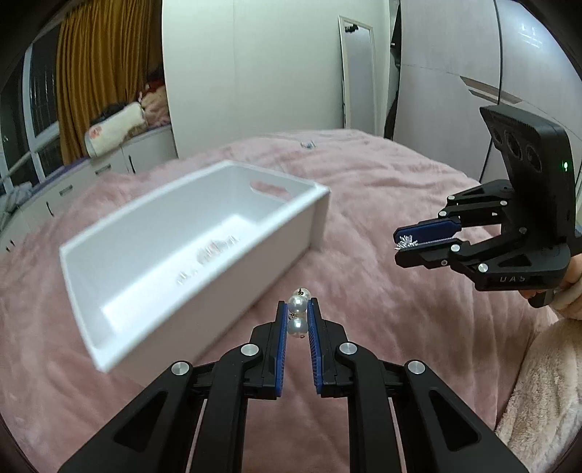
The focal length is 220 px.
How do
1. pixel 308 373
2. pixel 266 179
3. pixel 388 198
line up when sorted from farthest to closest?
pixel 388 198 → pixel 266 179 → pixel 308 373

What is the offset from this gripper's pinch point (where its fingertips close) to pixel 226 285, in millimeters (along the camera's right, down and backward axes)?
(-55, -7, -46)

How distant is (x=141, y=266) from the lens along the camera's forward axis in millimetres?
253

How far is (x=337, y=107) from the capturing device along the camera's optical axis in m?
1.40

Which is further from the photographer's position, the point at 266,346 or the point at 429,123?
the point at 429,123

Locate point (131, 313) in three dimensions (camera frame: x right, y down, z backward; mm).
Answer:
(-200, 77, -216)

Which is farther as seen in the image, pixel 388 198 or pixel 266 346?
pixel 388 198

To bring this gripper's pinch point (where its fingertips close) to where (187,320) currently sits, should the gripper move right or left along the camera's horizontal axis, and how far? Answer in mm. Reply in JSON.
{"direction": "left", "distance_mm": 80}

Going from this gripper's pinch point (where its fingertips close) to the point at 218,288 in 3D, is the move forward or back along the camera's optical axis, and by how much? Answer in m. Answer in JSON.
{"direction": "forward", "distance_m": 0.039}

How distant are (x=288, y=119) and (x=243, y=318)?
1.40 m

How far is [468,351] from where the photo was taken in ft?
0.63

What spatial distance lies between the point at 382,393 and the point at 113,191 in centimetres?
63.6

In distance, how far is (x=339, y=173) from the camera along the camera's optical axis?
49.9 cm

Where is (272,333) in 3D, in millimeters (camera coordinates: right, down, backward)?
(-9, 36, -92)

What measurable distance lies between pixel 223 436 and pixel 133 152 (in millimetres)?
1620

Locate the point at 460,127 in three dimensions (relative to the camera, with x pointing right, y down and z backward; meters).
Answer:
(1.232, -0.910, -1.107)

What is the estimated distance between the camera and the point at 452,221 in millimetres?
146

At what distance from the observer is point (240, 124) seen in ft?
3.70

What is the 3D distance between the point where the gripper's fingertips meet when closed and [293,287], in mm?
139

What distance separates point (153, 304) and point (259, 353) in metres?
0.23

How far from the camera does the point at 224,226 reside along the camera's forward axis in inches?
14.20

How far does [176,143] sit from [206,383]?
1257mm

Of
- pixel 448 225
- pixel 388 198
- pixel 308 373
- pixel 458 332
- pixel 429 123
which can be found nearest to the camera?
pixel 448 225

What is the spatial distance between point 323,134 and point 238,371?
86.0 centimetres

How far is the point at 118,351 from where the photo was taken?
90 millimetres

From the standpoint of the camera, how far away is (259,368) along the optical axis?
72mm
